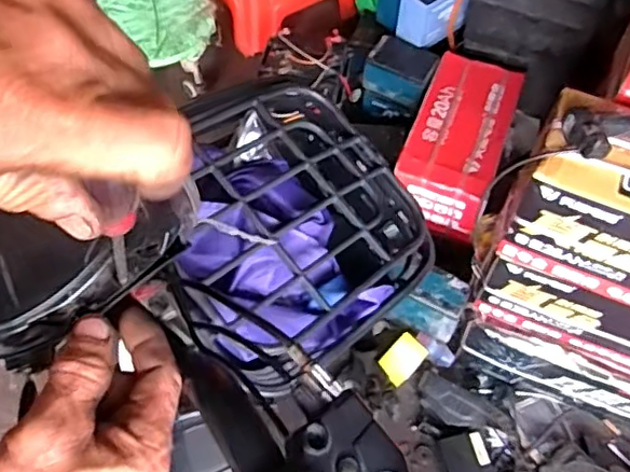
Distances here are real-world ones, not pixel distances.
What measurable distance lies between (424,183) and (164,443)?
1065mm

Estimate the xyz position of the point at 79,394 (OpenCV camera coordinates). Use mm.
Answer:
(-103, 70, 302)

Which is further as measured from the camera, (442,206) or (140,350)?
(442,206)

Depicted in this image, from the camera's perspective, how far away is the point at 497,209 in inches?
52.56

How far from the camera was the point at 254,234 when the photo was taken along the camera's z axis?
0.689m

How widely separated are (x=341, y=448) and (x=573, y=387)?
1014mm

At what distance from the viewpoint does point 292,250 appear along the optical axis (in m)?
0.707

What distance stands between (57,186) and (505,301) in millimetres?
1014

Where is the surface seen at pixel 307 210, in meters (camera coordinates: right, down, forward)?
(-0.007, -0.028, 0.712)

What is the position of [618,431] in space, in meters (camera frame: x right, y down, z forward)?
(0.564, 0.362, 1.237)

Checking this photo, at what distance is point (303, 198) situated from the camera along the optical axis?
2.451 ft

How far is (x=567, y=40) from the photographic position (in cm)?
139.8

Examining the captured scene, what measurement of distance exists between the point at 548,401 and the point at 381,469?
105.0cm

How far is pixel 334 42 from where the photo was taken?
154.8 centimetres

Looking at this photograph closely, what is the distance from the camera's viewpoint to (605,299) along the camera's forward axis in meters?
0.999

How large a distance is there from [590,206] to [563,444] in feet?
1.813

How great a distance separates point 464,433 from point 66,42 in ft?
3.758

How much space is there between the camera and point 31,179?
0.665 ft

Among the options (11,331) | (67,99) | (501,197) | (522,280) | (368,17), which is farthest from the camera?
(368,17)

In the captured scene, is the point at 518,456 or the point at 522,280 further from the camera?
the point at 518,456

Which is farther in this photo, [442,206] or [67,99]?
[442,206]

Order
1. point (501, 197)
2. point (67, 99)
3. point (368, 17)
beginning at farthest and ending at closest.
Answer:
point (368, 17)
point (501, 197)
point (67, 99)

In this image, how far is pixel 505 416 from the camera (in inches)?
49.31
